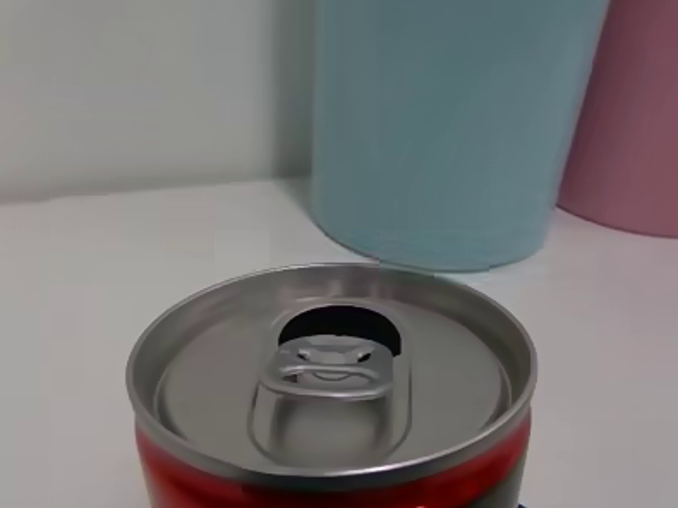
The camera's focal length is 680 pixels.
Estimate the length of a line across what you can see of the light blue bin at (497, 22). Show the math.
Physical size ≈ 13.7 cm
Edges: (319, 14), (599, 27)
Apparent size = √((599 - 319)² + (27 - 14)²) = 280 px
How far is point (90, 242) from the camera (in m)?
0.387
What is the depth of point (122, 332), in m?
0.317
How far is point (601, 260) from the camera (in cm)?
40.9
